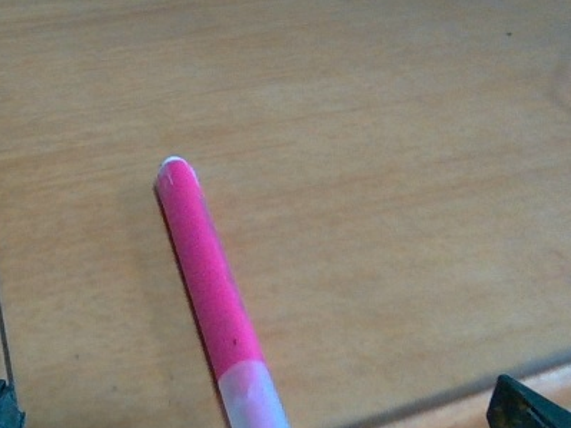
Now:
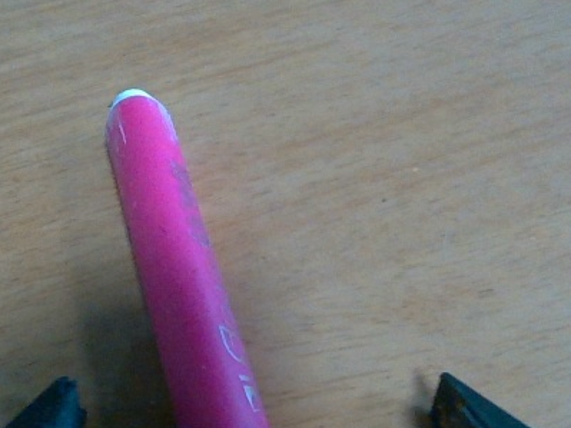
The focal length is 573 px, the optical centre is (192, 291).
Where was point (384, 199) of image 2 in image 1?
[320, 227]
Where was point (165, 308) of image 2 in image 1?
[195, 267]
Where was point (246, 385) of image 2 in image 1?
[241, 303]
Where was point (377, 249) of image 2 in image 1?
[315, 252]
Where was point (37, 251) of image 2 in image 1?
[113, 243]
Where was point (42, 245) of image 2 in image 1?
[116, 240]
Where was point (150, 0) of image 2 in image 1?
[179, 111]
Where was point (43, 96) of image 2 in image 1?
[113, 160]
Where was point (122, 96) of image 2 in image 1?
[168, 159]
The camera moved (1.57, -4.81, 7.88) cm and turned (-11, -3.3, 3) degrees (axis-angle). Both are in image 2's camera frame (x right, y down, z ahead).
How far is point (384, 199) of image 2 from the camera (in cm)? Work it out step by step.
In image 1: (320, 227)
Lens distortion: small
With the camera's turn undone = (320, 227) rotated by (11, 3.3, -3) degrees = (355, 102)
Disparity in y = 102 - 199 = -97 px
Pixels from centre = 102 - 291 = -189 px
Depth = (focal length · move down - pixels from centre · move ahead) / disparity = (573 · (-4.81) - (-189) · 7.88) / (-97) = (-2756.13 - (-1489.32)) / (-97) = -1266.81 / (-97) = 13.1 cm
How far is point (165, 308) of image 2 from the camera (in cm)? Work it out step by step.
In image 1: (195, 267)
Lens distortion: small
With the camera's turn undone = (195, 267) rotated by (11, 3.3, -3) degrees = (224, 153)
Disparity in y = 153 - 308 = -155 px
Pixels from centre = 153 - 291 = -138 px
Depth = (focal length · move down - pixels from centre · move ahead) / disparity = (573 · (-4.81) - (-138) · 7.88) / (-155) = (-2756.13 - (-1087.44)) / (-155) = -1668.69 / (-155) = 10.8 cm
